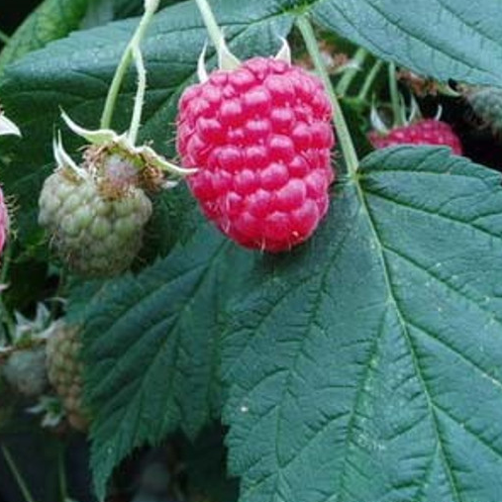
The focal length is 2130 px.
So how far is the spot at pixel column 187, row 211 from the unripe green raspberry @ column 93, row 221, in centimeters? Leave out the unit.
1.7
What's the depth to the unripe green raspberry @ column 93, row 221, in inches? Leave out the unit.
10.5
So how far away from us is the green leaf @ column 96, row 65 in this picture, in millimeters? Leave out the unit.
288
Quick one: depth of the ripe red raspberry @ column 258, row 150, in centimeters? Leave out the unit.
25.8
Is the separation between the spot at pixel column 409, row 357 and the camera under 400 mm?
Yes.
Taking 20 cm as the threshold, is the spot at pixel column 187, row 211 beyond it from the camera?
Yes.
